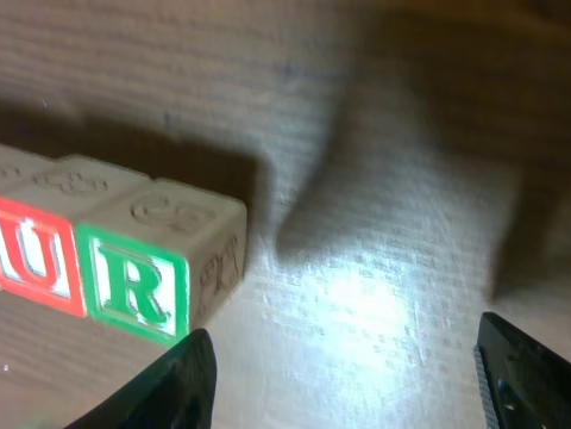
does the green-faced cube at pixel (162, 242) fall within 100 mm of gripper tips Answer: yep
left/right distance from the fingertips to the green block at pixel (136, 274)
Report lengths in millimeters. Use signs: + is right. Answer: -46
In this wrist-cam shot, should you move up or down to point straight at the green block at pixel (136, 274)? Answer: up
